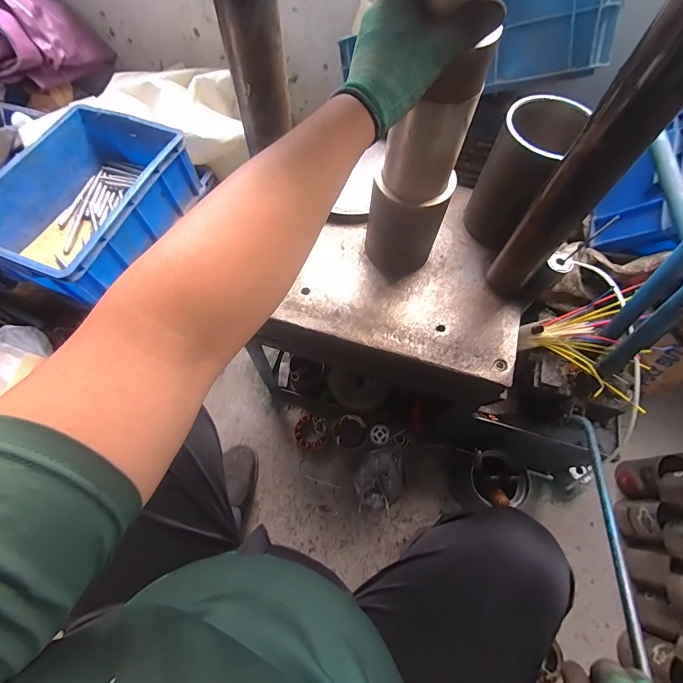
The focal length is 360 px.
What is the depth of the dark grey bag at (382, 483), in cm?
85.1
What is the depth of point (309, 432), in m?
0.884
